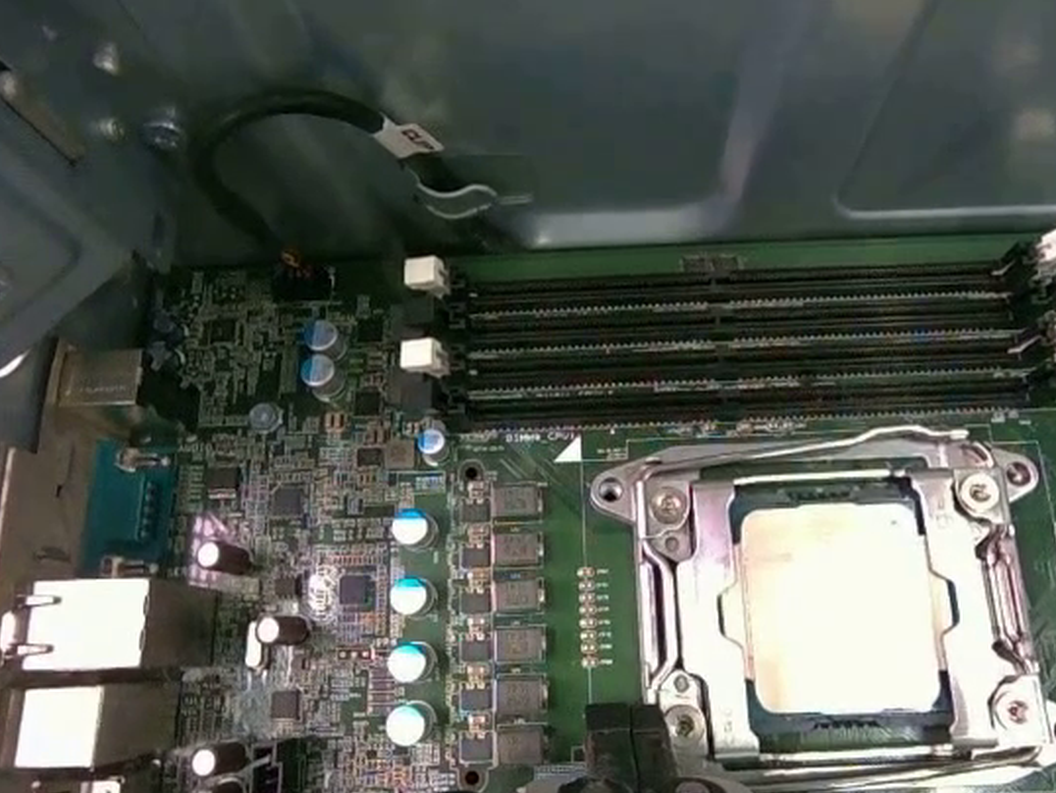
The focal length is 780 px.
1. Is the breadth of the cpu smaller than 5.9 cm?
Yes
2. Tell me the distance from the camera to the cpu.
About 16.4 cm
